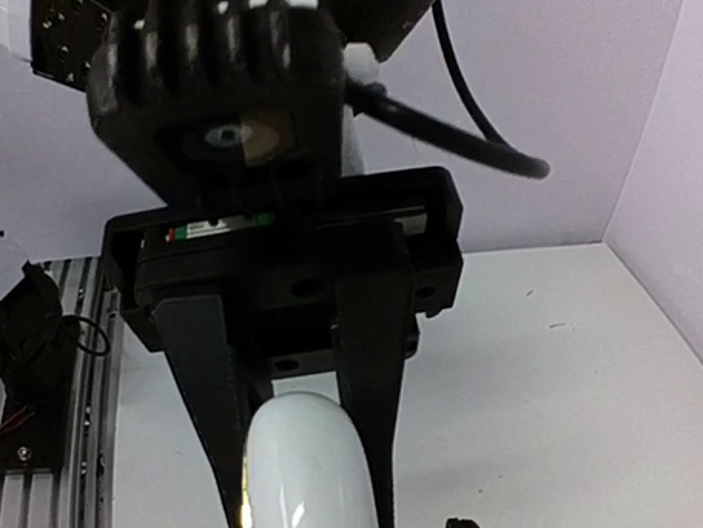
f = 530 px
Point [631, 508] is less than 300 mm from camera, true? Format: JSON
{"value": false}

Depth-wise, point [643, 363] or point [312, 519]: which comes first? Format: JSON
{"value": "point [312, 519]"}

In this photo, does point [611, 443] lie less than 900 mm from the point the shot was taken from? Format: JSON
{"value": true}

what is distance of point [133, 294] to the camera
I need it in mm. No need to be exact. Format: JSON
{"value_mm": 144}

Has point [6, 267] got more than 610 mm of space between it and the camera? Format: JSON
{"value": false}

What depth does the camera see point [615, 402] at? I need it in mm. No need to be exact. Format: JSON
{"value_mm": 535}

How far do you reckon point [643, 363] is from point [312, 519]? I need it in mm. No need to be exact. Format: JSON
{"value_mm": 626}

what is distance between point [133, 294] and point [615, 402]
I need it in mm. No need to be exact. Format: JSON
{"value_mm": 553}

